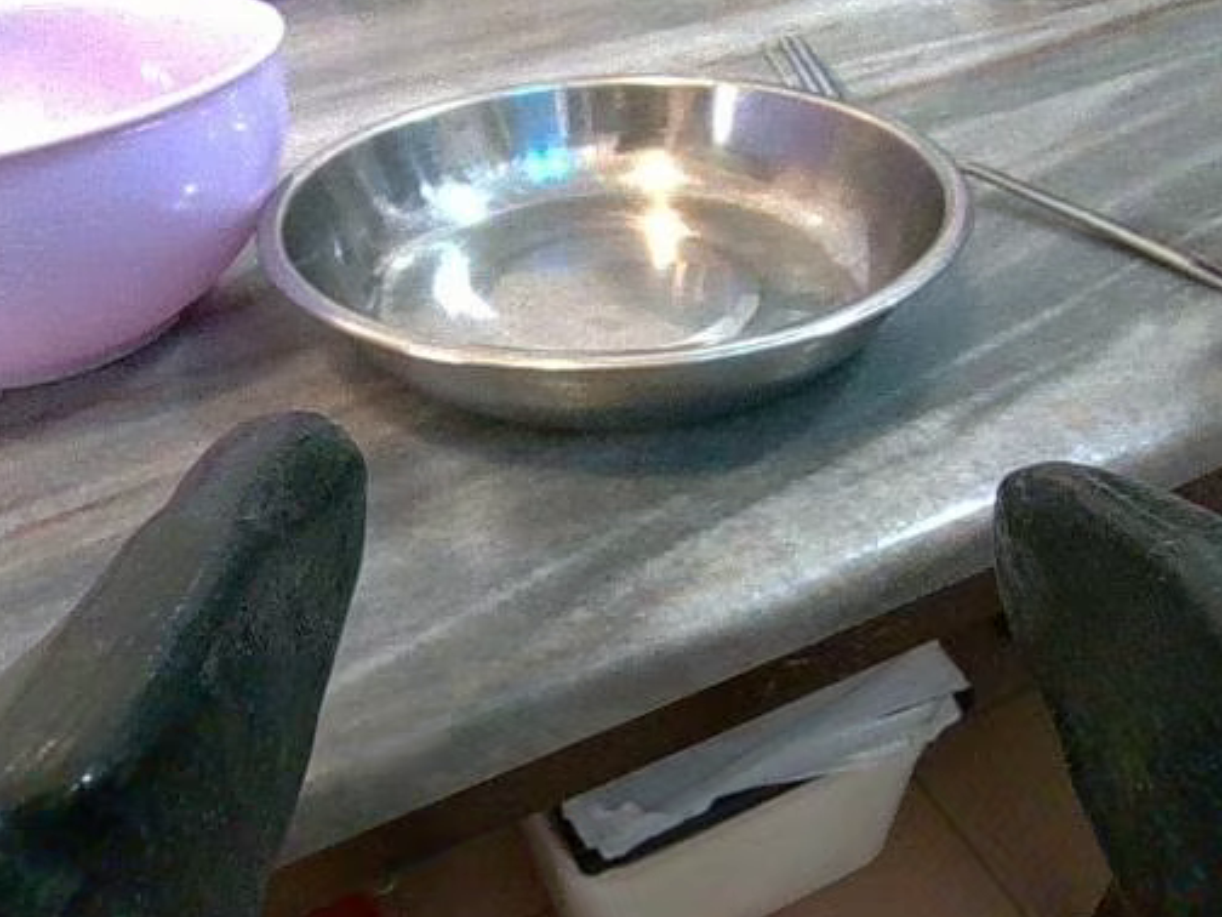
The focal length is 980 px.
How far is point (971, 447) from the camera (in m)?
0.188
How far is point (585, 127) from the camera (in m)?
0.273
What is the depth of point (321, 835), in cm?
14.1
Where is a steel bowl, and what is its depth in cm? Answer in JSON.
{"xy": [621, 229], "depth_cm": 25.7}
